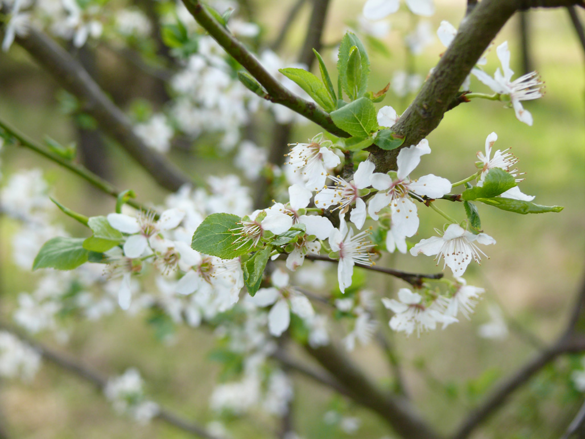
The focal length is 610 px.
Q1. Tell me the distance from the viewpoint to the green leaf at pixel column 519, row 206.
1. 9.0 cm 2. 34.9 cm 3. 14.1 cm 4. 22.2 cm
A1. 3

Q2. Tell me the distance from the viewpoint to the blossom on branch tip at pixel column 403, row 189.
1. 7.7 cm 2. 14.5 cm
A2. 2

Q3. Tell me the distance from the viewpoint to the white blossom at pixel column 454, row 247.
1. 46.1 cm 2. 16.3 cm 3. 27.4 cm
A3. 2

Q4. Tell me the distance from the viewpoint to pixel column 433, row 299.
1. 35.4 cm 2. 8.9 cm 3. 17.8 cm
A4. 3

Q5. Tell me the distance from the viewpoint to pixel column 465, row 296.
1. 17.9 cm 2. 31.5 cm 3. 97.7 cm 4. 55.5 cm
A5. 1

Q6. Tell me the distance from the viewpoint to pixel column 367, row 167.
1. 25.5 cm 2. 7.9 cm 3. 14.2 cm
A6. 3

